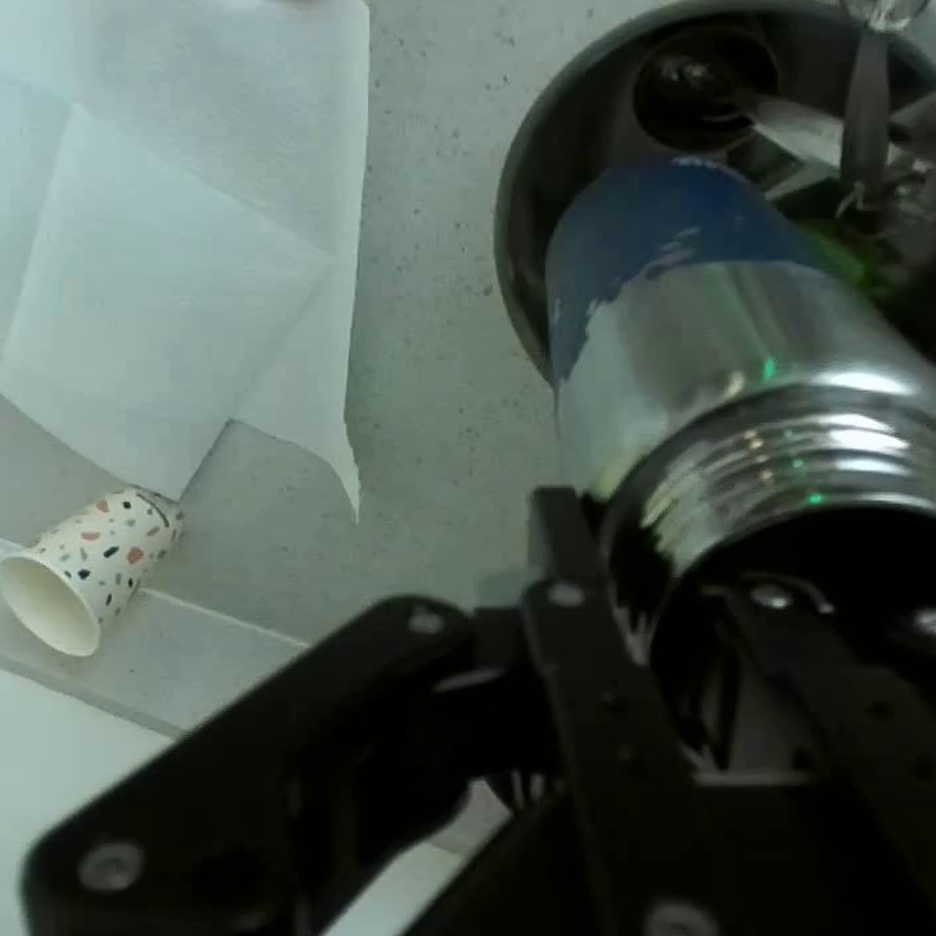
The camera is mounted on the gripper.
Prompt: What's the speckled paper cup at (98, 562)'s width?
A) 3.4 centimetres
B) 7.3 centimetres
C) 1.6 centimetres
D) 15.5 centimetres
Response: B

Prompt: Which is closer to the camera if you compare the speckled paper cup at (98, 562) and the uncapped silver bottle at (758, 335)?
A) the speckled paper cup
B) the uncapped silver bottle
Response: B

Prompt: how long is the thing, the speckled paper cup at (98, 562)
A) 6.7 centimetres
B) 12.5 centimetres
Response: B

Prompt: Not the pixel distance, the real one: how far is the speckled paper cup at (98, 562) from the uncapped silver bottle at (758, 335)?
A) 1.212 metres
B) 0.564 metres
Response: B

